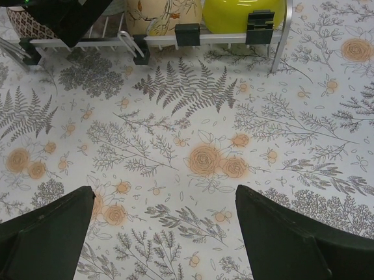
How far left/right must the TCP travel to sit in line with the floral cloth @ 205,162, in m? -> Right 0.053 meters.
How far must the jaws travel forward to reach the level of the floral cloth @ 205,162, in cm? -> 13.6 centimeters.
